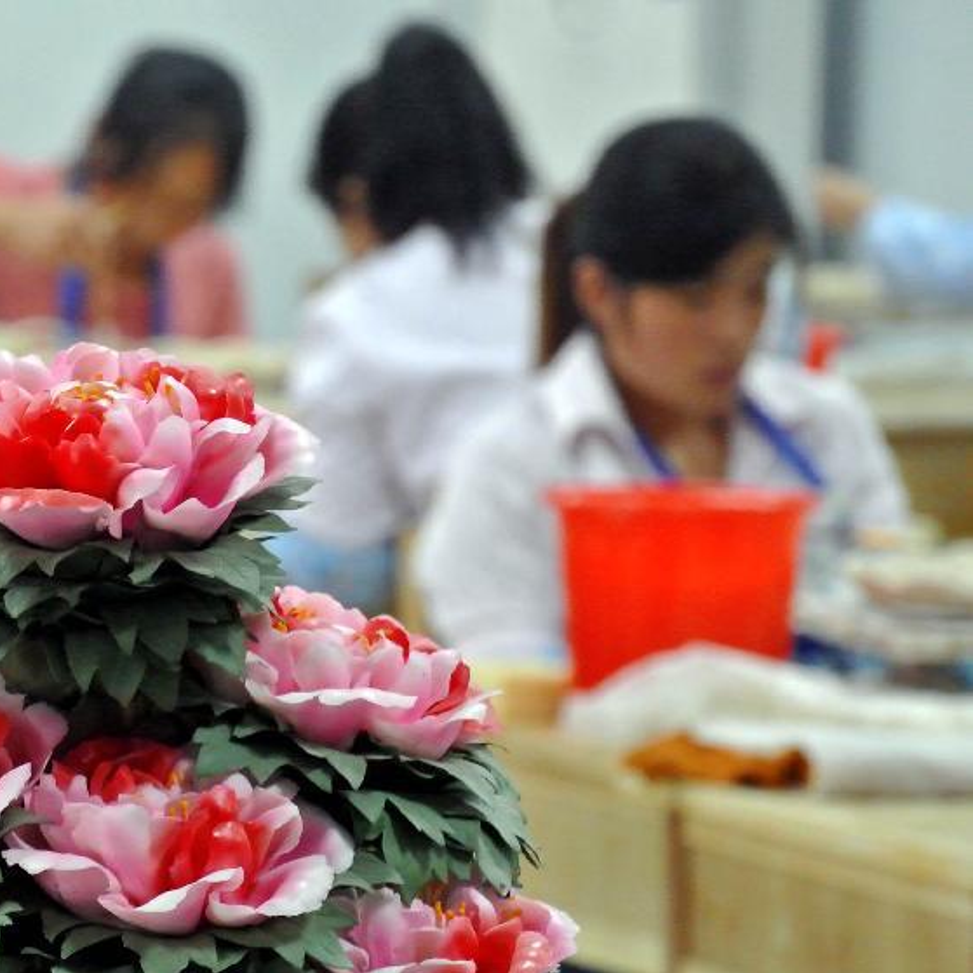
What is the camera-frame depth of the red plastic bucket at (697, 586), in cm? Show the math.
Opposite edges: (551, 500), (812, 500)
Physical size across the view ≈ 18.8 cm
Size in the image = 812 − 551 = 261 px
Focal length ≈ 6270 px
Depth = focal length × physical size / size in the image = 6270 × 18.8 / 261 = 451.6 cm
